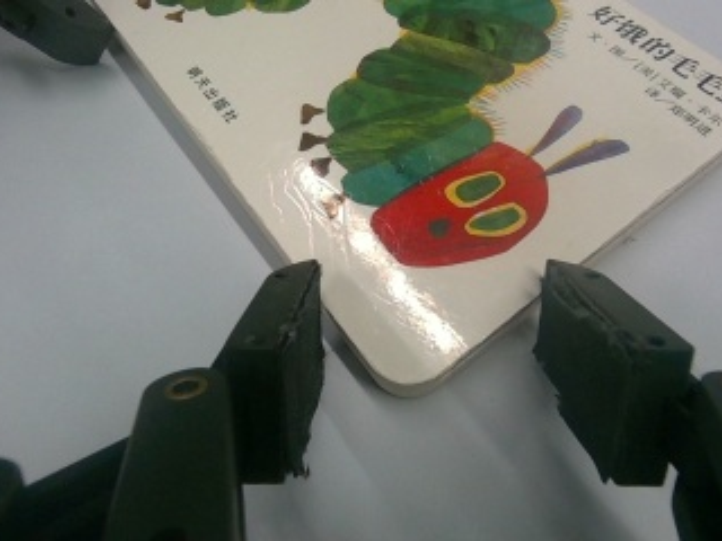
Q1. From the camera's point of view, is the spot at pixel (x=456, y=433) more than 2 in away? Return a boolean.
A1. true

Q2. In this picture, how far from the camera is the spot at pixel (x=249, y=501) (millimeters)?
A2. 98 mm

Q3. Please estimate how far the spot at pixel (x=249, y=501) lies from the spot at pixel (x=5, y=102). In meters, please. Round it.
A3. 0.15 m

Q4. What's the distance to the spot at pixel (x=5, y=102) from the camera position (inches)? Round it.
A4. 6 in

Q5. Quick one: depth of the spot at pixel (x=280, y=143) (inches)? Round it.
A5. 5 in

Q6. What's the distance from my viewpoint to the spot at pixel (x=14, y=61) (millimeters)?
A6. 175 mm

